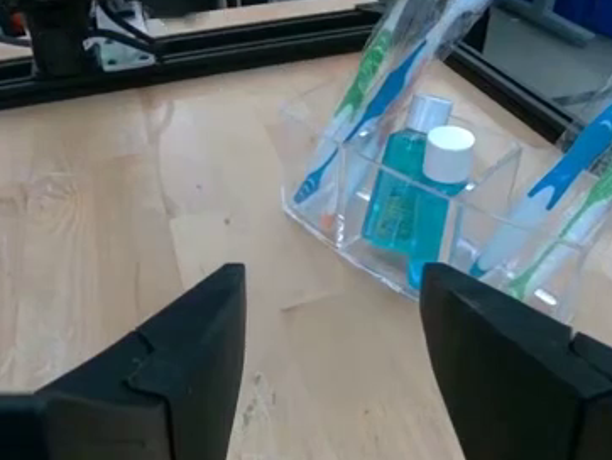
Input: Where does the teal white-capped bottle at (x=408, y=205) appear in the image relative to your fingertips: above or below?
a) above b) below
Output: a
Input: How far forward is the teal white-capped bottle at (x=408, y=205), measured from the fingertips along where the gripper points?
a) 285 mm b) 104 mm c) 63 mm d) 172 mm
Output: d
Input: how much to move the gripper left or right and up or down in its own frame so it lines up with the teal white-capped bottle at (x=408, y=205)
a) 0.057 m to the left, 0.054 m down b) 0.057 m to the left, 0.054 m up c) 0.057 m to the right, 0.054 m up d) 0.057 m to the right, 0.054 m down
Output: d
